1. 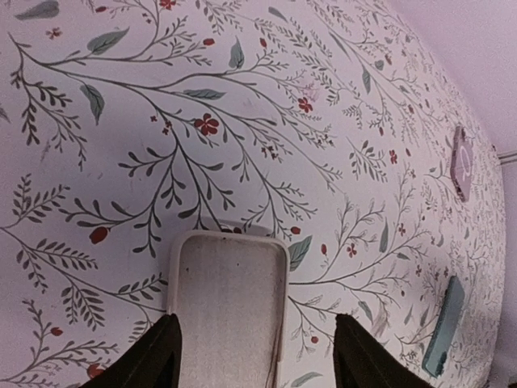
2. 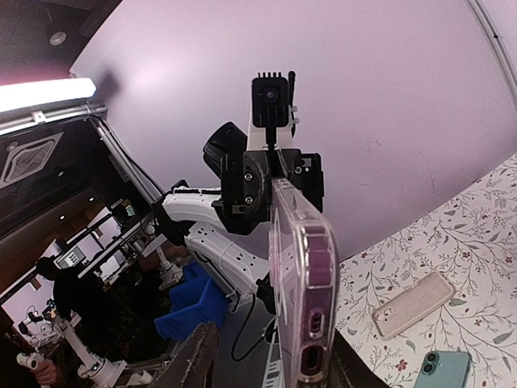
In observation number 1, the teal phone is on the right.
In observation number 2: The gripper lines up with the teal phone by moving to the right.
